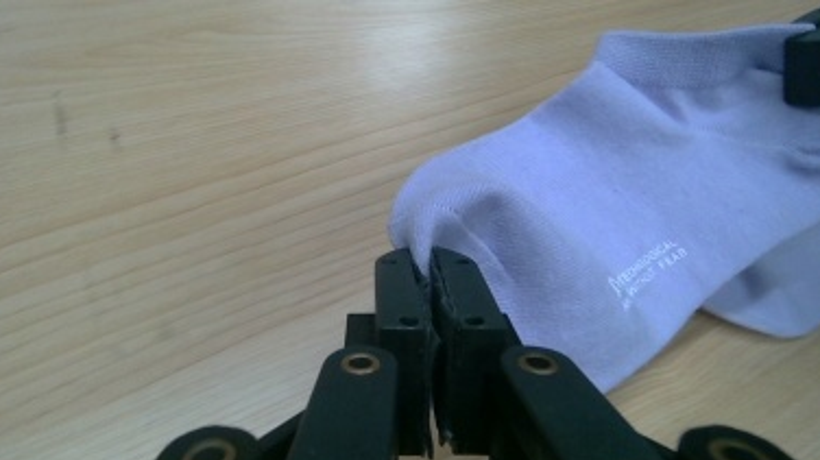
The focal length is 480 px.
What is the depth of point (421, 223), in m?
0.107
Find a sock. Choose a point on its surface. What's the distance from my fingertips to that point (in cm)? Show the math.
Where the fingertips would meet: at (413, 293), depth ≈ 11.4 cm
Sock: at (637, 210), depth ≈ 16.2 cm
Ahead = object depth − fingertip depth = 16.2 − 11.4 = 4.8 cm
Right of the fingertips ≈ 8.1 cm
Down from the fingertips ≈ -2.5 cm
Distance = √(ahead² + right² + down²) = √(4.8² + 8.1² + (-2.5)²) = 9.7 cm
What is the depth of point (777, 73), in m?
0.155
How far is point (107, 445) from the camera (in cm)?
14.8
